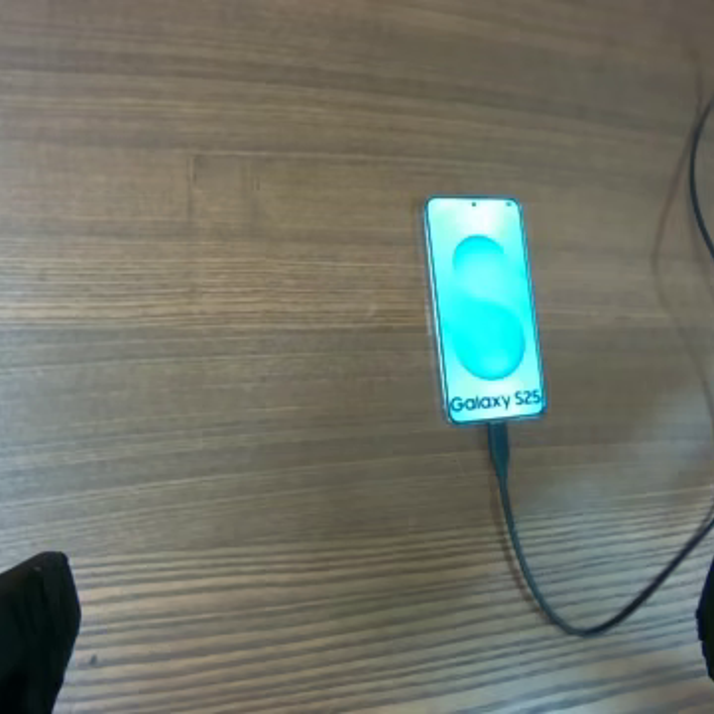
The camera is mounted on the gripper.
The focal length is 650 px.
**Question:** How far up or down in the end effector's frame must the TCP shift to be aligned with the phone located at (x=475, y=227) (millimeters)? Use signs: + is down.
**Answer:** 35

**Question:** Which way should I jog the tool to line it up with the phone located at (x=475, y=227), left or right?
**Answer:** right

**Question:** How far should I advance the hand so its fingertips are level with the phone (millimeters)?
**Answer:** 343

